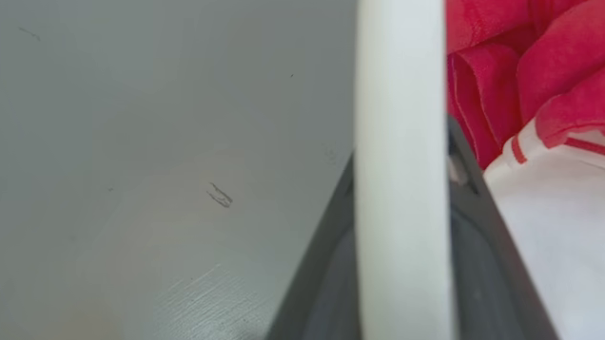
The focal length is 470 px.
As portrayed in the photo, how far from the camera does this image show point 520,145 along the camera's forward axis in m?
0.151

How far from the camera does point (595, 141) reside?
0.142 metres

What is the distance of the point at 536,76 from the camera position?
0.145 meters

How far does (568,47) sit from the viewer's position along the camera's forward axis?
13.7 cm
